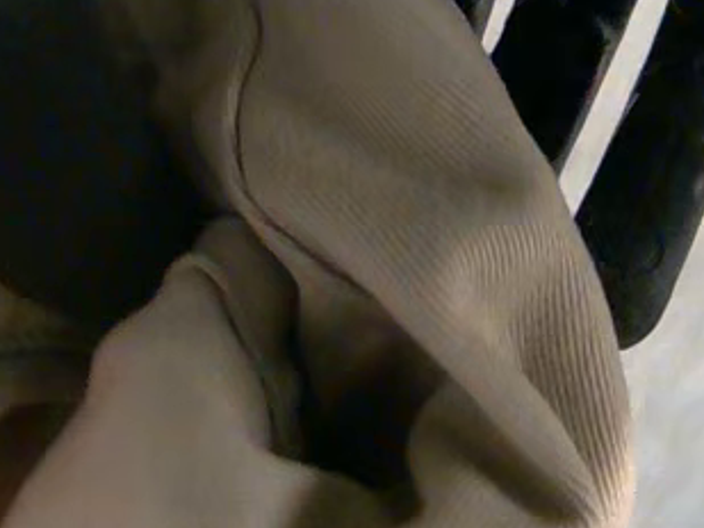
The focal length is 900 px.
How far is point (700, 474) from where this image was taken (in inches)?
18.27

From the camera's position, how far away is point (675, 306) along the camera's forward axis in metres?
0.48

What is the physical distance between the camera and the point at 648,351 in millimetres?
474

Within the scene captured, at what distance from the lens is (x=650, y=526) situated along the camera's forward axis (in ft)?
1.52
